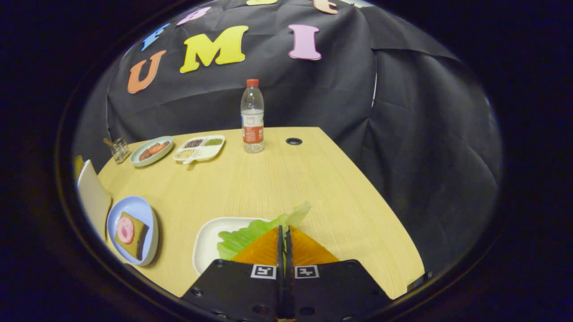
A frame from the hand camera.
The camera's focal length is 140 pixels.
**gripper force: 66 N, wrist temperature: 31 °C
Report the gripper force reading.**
66 N

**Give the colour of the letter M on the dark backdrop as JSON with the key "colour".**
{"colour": "yellow"}

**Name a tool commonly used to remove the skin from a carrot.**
A vegetable peeler

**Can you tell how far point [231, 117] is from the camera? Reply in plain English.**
Seen from the camera, point [231, 117] lies at a depth of 64.9 cm.

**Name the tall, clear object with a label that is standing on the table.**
A plastic bottle

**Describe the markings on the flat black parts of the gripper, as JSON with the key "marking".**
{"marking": "black-and-white square codes"}

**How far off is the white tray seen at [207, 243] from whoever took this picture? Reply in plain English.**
Seen from the camera, the white tray seen at [207, 243] lies at a depth of 16.1 cm.

